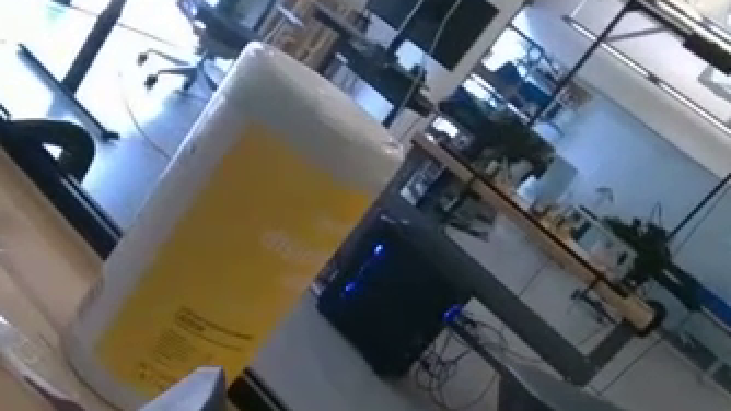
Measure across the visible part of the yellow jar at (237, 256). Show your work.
Actual size: about 10.4 cm
Endpoints: (148, 192), (298, 299)
Apparent size = sqrt((298 - 148)^2 + (299 - 192)^2) = 184 px
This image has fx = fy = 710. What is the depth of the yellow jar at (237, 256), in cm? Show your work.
Distance from the camera = focal length * actual size / apparent size = 710 * 10.4 / 184 = 40.1 cm
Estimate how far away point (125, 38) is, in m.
3.509
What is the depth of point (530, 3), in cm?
472.0
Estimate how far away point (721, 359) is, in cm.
409.7
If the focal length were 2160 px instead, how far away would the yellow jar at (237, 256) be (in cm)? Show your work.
Distance from the camera = focal length * actual size / apparent size = 2160 * 10.4 / 184 = 122.1 cm
